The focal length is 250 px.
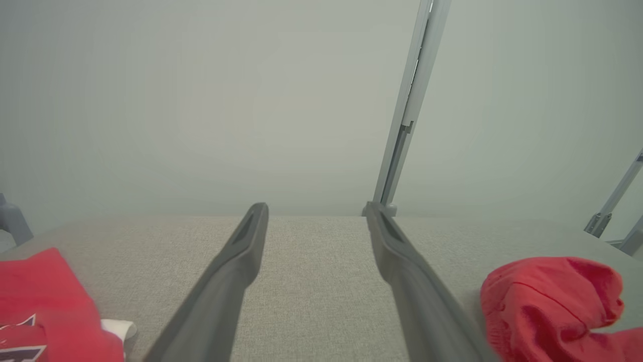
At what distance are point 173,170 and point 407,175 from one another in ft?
2.120

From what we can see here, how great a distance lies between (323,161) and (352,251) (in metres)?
0.366

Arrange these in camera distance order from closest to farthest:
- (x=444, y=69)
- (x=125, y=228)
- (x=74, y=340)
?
(x=74, y=340)
(x=125, y=228)
(x=444, y=69)

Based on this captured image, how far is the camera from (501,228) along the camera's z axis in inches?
19.05

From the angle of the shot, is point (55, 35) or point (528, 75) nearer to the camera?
point (55, 35)

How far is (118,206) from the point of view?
0.622 m

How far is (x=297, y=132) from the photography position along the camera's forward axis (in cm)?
62.6

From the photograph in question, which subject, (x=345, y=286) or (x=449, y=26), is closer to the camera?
(x=345, y=286)

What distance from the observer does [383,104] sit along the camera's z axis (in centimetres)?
63.4

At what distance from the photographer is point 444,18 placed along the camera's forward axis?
1.846ft

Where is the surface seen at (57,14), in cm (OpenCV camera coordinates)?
(-49.5, -33.4, 42.5)

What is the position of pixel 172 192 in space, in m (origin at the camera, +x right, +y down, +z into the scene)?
(-0.382, 0.002, 0.633)

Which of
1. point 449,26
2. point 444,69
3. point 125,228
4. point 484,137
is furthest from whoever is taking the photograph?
point 484,137

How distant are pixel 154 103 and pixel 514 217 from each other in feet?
3.873

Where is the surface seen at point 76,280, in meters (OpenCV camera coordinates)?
(-0.266, 0.097, 0.257)

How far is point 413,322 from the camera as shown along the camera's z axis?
62 millimetres

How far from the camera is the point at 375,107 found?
2.080ft

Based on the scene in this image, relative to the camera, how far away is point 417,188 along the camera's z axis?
77.9 centimetres

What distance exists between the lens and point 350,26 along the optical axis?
1.766 feet

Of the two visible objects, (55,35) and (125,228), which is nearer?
(125,228)

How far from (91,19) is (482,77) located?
88.8 centimetres

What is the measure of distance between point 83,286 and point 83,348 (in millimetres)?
132

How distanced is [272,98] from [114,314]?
0.493 metres
